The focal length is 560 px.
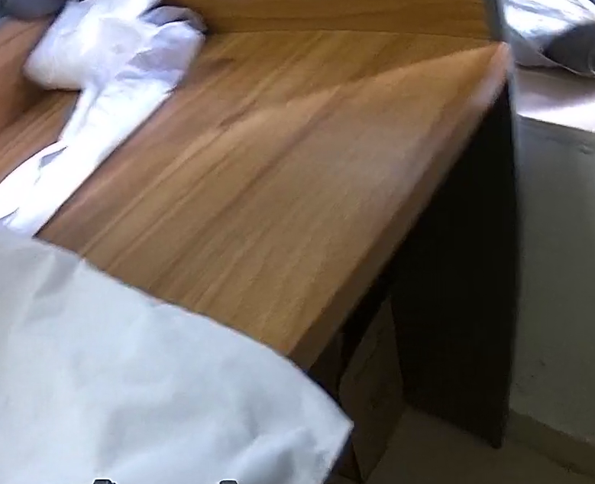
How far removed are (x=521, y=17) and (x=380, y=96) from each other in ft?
0.783

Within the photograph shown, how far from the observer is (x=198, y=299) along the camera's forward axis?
333mm

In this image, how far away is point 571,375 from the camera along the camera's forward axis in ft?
2.427

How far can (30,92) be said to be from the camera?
2.337ft

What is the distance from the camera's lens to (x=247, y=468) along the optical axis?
227mm

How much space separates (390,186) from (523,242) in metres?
0.372

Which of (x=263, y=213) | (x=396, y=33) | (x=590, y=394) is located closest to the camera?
(x=263, y=213)

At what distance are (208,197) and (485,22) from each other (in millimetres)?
298

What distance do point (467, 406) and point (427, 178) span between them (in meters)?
0.635

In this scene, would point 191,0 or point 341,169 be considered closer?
point 341,169

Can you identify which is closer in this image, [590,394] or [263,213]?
[263,213]

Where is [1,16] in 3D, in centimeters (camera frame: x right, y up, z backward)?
(-38.4, 33.9, -67.5)

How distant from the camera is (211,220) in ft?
1.275

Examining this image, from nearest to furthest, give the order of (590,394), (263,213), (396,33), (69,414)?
(69,414)
(263,213)
(396,33)
(590,394)

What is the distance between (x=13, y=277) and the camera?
34.4 centimetres

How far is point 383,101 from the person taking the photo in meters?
0.449

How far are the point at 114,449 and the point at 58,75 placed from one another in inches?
22.25

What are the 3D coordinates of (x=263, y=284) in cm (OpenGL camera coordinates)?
(-2.0, -2.5, -32.9)

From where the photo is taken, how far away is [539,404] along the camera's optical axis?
32.26 inches

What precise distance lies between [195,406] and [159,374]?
0.092 feet

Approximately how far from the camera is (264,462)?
0.751 ft

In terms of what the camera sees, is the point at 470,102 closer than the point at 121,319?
No

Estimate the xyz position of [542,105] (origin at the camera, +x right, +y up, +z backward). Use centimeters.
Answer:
(27.4, 15.8, -57.2)
